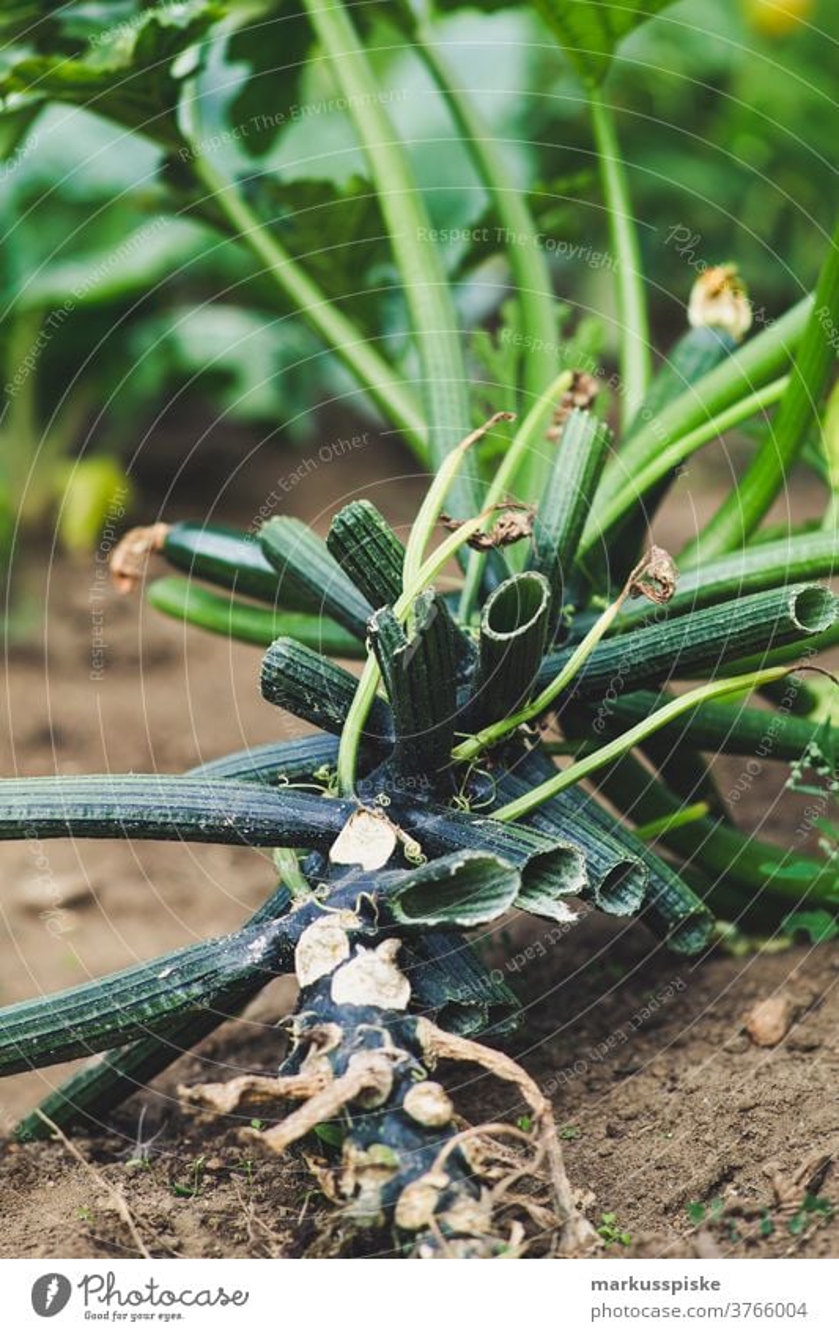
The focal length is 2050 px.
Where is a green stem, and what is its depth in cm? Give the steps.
Position in the image: (513, 241)
Edges: (424, 24), (537, 496)
Size in the image = √((537 - 424)² + (496 - 24)²) = 485 px
Real size ≈ 28.0 cm
Depth = focal length × real size / size in the image = 2050 × 28.0 / 485 = 118.4 cm
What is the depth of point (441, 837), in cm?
87.0
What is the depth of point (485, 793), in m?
0.90
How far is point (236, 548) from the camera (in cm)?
106.5
